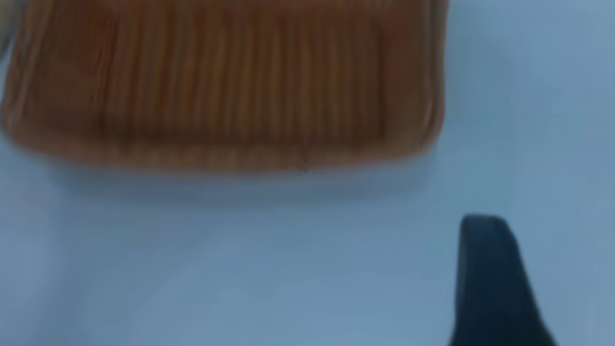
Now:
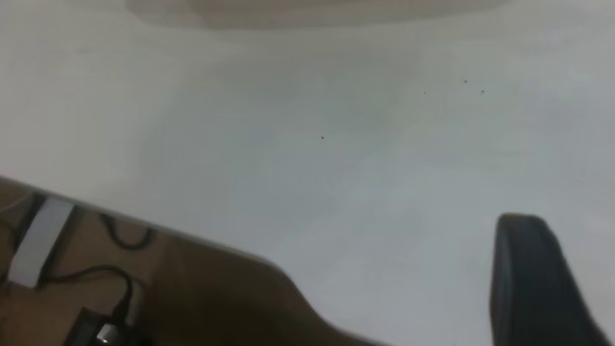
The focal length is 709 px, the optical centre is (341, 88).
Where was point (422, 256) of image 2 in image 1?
out of view
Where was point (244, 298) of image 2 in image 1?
out of view
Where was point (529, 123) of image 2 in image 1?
[422, 328]
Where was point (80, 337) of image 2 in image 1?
out of view
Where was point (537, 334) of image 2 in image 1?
on the gripper
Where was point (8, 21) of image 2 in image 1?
out of view
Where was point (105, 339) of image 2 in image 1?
out of view
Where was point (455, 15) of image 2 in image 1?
[364, 208]
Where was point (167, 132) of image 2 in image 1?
[78, 319]
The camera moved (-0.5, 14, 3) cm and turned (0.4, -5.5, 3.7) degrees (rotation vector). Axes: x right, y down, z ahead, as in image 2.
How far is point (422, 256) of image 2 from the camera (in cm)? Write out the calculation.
In image 1: out of view, so can't triangulate
Estimated depth ≈ 41.8 cm
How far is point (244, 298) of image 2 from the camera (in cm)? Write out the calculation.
In image 1: out of view, so can't triangulate
Estimated depth ≈ 119.7 cm
